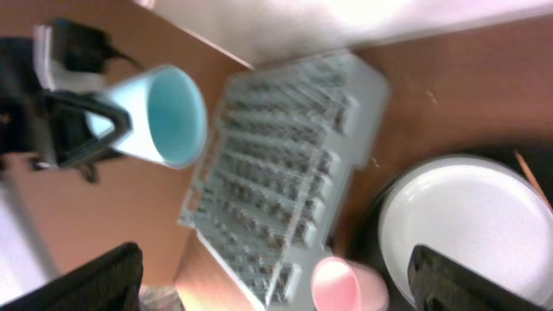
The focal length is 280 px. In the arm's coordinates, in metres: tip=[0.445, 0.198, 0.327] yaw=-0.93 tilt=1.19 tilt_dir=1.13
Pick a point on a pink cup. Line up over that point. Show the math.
Pink cup: pixel (348, 285)
Where the gripper would land: (526, 302)
Offset right in the picture ≈ -0.176 m
Offset up in the picture ≈ 0.025 m
Picture right, in the arm's axes = (cos(yaw), sin(yaw)) = (cos(-0.93), sin(-0.93)) = (0.598, -0.802)
Picture up, in the arm's axes = (-sin(yaw), cos(yaw)) = (0.802, 0.598)
Move = offset right * picture right + offset up * picture up = -0.176 * (0.598, -0.802) + 0.025 * (0.802, 0.598) = (-0.085, 0.156) m
Goal = tip + move = (0.445, 0.198) + (-0.085, 0.156) = (0.360, 0.354) m
Distance to move = sqrt((-0.085)^2 + 0.156^2) = 0.178 m
Lined up already (within 0.02 m)? 0.178 >= 0.02, so no
